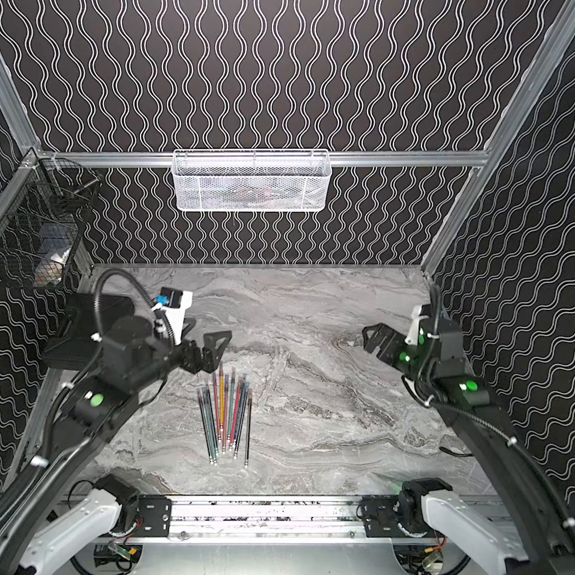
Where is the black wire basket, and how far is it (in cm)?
(34, 240), 95.4 cm
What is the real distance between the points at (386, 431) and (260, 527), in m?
0.378
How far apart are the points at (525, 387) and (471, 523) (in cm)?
43.3
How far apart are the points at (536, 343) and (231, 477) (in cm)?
75.0
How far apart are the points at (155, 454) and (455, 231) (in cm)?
108.8
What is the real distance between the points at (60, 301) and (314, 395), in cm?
80.9
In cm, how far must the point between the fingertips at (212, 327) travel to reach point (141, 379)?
18.8
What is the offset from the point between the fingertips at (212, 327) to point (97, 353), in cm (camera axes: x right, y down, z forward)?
-15.4, 2.7, -17.7
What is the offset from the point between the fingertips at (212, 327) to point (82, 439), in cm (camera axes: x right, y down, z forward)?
-15.1, 12.9, -23.2
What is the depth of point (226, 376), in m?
0.967
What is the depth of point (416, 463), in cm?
83.6
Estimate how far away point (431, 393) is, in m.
0.564
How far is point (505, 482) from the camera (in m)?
0.462
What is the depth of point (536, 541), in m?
0.413
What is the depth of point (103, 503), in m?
0.622
